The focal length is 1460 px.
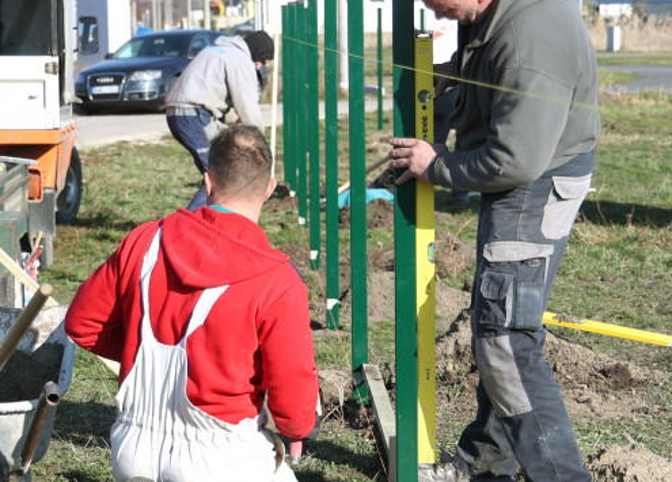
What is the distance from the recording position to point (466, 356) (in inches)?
286

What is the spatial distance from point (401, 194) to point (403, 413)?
735 mm

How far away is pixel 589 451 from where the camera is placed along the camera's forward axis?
233 inches

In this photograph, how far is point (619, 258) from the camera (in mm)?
10934

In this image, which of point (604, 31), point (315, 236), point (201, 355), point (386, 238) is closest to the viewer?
point (201, 355)

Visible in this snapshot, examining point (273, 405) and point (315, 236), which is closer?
point (273, 405)

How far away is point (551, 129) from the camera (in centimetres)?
454

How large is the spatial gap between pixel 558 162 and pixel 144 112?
23301 millimetres

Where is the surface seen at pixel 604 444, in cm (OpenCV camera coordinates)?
(112, 85, 607)

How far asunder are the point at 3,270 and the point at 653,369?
3.34 m

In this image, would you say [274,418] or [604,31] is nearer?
[274,418]

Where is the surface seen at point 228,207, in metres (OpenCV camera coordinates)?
(-0.33, -0.10, 4.48)

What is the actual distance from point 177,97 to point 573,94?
22.3ft

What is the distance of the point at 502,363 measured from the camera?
4.73 metres

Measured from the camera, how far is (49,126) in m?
10.6

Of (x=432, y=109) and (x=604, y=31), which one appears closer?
(x=432, y=109)

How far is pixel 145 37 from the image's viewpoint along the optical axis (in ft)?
94.8

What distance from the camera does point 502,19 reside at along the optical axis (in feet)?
15.1

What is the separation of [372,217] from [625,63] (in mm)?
38132

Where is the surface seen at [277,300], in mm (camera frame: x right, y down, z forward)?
(-174, 179, 4358)

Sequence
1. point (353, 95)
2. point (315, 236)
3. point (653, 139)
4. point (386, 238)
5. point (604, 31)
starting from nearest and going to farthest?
point (353, 95) → point (315, 236) → point (386, 238) → point (653, 139) → point (604, 31)

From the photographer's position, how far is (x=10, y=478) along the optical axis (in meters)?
5.26

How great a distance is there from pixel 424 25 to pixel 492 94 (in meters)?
0.91
